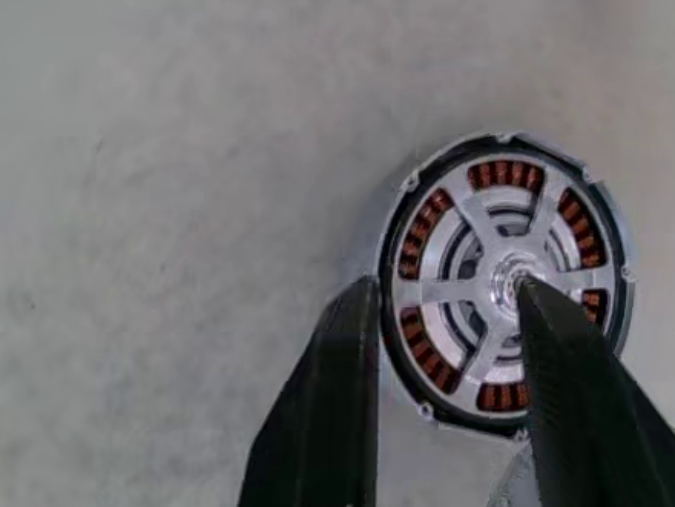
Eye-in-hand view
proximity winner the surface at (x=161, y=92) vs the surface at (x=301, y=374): surface at (x=301, y=374)
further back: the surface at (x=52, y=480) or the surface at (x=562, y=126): surface at (x=562, y=126)
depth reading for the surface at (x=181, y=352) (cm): 16.5
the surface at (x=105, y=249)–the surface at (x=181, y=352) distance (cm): 3.3
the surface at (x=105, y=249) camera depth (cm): 15.9
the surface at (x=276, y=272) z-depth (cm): 17.5
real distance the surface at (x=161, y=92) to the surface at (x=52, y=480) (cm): 10.0
